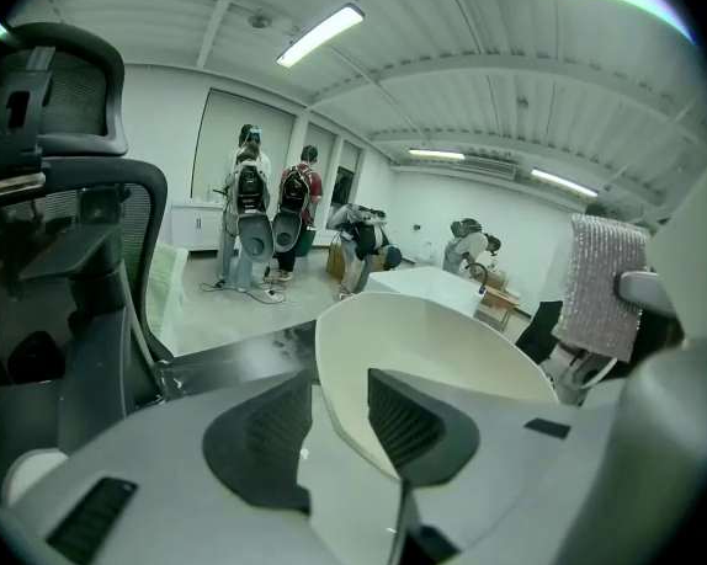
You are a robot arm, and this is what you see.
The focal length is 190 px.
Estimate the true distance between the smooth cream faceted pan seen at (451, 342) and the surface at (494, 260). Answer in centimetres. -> 426.1 cm
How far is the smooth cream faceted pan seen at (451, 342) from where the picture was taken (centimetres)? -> 30.7 cm
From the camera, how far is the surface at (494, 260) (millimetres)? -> 3451 mm
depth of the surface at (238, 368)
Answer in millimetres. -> 214 mm
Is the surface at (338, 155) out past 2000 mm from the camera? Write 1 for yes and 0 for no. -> 1
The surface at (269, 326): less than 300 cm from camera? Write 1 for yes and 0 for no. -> 1
